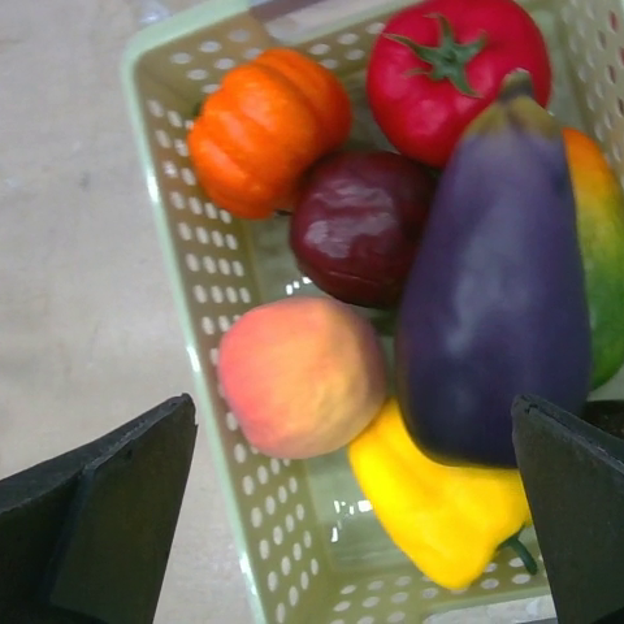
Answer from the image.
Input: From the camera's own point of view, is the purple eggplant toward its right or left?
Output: right
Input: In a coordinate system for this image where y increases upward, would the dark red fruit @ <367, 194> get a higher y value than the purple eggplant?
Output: yes
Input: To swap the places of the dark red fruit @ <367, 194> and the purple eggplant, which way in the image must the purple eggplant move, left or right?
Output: left
